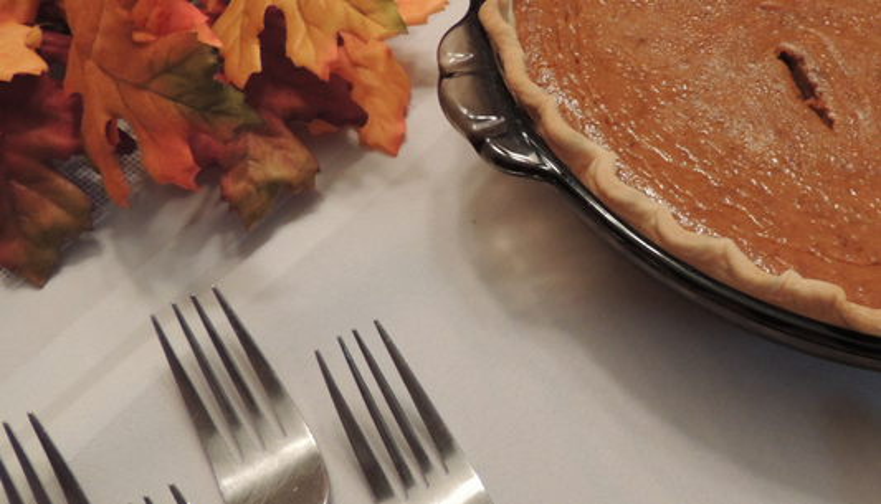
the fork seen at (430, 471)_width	0.025 meters
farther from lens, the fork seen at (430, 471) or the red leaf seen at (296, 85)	The red leaf
